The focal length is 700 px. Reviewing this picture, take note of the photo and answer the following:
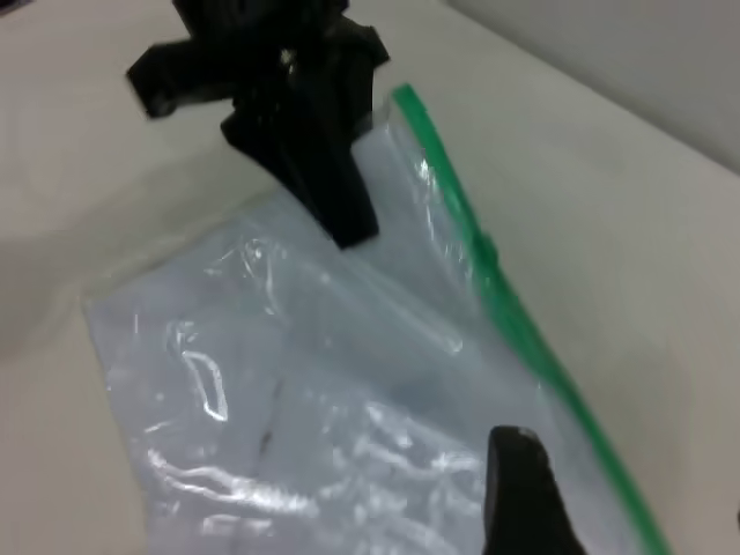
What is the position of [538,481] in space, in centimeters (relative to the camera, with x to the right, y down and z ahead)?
(2.5, 2.9, 10.3)

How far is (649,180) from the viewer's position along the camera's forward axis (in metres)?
0.475

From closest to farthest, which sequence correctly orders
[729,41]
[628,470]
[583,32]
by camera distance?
[628,470], [729,41], [583,32]

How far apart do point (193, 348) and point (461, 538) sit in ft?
0.640

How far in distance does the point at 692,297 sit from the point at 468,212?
14.4 cm

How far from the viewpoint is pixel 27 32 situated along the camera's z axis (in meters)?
0.658

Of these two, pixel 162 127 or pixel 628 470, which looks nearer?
pixel 628 470

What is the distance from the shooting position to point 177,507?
1.259 feet

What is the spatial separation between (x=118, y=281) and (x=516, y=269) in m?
0.263

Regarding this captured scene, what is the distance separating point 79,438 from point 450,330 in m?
0.227

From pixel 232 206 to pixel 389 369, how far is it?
17.4cm

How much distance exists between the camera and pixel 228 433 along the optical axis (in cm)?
40.3

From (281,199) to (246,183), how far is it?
0.127 ft

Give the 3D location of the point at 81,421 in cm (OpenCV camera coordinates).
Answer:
(-16.8, 8.2, 42.2)

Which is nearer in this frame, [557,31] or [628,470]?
[628,470]

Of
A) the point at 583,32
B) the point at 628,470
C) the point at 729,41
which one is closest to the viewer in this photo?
the point at 628,470

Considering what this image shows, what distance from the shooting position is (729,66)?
44.9 centimetres

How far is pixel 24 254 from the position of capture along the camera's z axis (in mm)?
503

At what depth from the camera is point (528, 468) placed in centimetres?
10.7

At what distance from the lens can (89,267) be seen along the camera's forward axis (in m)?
0.488

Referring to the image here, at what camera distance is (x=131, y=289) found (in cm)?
46.7

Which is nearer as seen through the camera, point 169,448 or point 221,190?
point 169,448

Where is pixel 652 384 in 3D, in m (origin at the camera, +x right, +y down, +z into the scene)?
(0.159, 0.056, 0.391)
